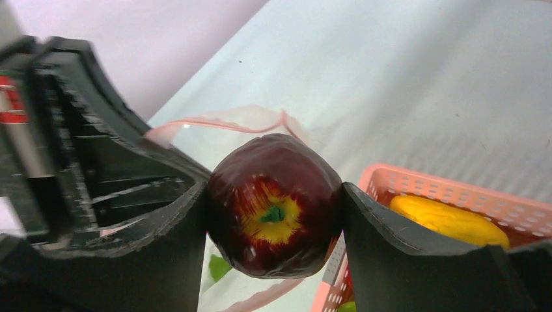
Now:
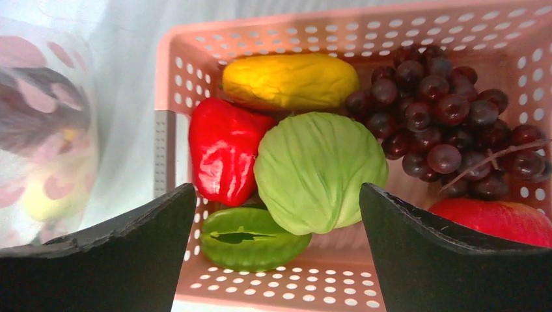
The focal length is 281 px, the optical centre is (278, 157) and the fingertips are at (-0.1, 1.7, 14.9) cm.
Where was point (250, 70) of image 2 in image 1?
[419, 207]
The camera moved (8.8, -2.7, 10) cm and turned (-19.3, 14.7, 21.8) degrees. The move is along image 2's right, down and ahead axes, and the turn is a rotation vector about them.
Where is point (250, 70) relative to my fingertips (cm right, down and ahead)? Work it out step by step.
Match in image 1: (419, 207)
Lens distortion: small
With the camera's turn undone = (419, 207) rotated by (19.3, -14.7, -21.8) degrees = (331, 73)
Parallax in x = 331 - 250 = 81 px
Pixels from centre = 331 - 278 = 53 px
Depth = (focal length * move right - pixels from centre * move ahead) / parallax = (281 * 8.8 - 53 * 10) / 81 = (2472.8 - 530) / 81 = 1942.8 / 81 = 24.0 cm
Right of the camera = (x - centre x) * depth / focal length = (250 - 278) * 24.0 / 281 = -2.4 cm
Down from the camera = (y - centre y) * depth / focal length = (70 - 157) * 24.0 / 281 = -7.4 cm
From the fingertips = (right, down, depth) - fingertips = (-2.4, -7.4, 24.0) - (-0.1, 1.7, 14.9) = (-2.3, -9.1, 9.1) cm
Between the fingers? no
